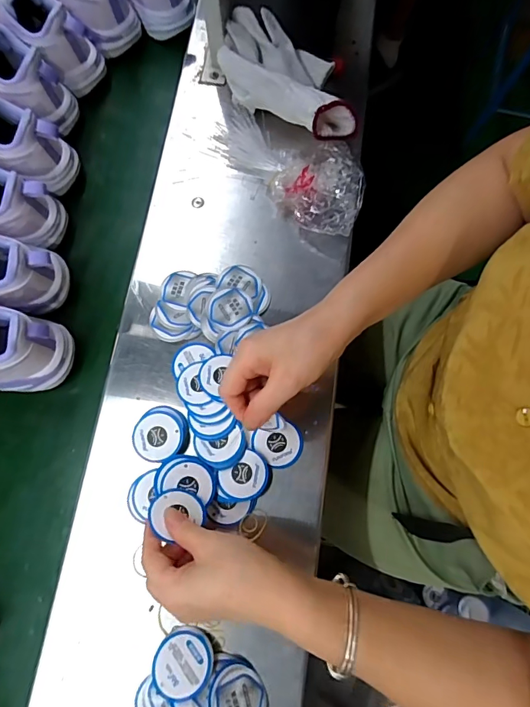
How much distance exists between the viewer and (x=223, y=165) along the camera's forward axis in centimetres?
51.8

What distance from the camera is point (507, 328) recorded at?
0.294 metres

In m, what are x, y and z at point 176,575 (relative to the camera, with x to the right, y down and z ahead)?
(-0.065, 0.163, 0.316)

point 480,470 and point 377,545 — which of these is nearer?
point 480,470

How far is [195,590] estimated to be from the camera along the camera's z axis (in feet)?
1.005

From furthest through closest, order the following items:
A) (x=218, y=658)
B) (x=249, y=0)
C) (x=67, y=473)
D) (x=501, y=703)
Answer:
(x=249, y=0), (x=67, y=473), (x=218, y=658), (x=501, y=703)

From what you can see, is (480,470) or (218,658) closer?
(480,470)

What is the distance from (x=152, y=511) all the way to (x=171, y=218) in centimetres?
31.9

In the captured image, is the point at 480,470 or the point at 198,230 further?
the point at 198,230

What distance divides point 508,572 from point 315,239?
363 millimetres

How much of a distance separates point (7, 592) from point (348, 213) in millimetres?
530

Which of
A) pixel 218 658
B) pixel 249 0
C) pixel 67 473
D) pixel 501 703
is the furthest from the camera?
pixel 249 0

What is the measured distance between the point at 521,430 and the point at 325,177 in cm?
33.8

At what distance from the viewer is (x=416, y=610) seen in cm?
33.0

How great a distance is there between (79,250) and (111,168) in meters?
0.116

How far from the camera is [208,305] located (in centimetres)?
46.0

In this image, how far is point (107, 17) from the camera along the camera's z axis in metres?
0.556

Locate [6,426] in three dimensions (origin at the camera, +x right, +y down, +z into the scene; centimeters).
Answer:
(-27.7, 7.8, 46.3)

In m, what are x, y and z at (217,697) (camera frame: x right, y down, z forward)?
(-0.040, 0.289, 0.361)

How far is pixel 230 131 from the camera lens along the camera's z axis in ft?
1.740

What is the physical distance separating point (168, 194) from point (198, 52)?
290 millimetres

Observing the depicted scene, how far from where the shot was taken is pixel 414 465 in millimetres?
465

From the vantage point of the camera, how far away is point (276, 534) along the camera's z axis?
474 mm
